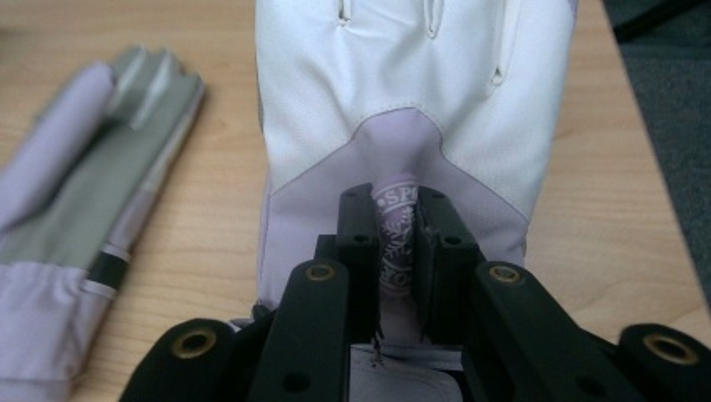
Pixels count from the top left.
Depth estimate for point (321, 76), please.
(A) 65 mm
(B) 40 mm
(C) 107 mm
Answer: C
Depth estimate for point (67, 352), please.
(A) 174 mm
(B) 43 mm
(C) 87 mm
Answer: A
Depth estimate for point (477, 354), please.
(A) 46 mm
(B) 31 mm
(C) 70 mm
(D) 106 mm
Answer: C
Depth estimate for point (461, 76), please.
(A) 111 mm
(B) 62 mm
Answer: A
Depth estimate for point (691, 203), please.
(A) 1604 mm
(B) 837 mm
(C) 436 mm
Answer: B
